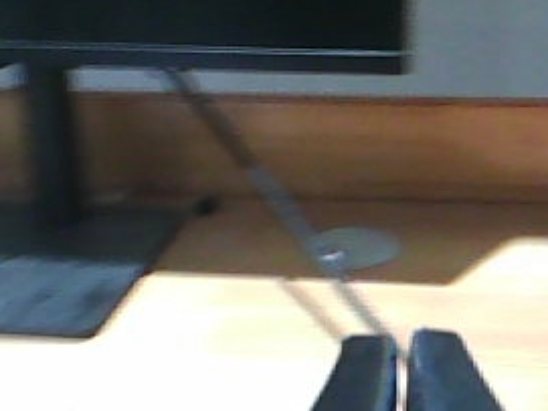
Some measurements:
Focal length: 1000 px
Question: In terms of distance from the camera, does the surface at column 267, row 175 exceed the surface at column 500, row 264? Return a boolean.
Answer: True

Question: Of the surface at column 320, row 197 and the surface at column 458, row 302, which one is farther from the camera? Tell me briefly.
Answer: The surface at column 320, row 197 is deeper.

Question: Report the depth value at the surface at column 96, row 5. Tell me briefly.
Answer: Roughly 61.5 centimeters from the viewpoint.

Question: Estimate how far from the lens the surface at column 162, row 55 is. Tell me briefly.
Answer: It's 61.7 centimeters away.

